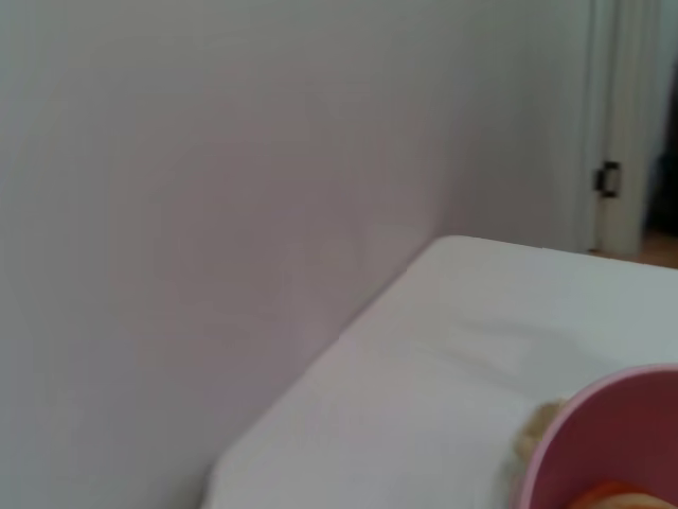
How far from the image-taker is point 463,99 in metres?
0.722

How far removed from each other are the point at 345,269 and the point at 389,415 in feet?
0.480

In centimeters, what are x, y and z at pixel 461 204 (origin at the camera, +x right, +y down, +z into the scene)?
(15.4, -6.3, 76.8)

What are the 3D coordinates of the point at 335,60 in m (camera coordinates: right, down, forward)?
(0.002, -0.150, 0.494)

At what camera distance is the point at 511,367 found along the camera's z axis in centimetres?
49.1

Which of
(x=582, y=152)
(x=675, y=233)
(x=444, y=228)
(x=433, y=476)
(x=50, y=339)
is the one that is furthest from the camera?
(x=675, y=233)

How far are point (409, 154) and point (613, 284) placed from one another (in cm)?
22.1

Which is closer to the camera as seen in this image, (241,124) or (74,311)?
(74,311)

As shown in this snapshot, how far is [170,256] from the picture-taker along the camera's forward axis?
384mm

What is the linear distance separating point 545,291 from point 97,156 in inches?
16.07

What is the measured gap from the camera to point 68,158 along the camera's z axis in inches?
12.47

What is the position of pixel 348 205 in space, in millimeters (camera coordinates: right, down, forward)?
(14, -44, 548)

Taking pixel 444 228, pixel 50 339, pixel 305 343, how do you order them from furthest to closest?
1. pixel 444 228
2. pixel 305 343
3. pixel 50 339

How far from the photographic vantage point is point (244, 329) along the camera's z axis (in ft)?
1.491

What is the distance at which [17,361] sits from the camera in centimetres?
31.2

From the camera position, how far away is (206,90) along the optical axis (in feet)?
1.264

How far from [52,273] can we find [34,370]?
49 mm

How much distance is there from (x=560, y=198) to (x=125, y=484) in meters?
0.994

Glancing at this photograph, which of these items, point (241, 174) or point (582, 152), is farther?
point (582, 152)

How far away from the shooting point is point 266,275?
466 mm

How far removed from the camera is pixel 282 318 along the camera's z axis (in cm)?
49.2

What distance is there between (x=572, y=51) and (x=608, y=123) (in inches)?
45.23

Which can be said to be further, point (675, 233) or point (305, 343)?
point (675, 233)
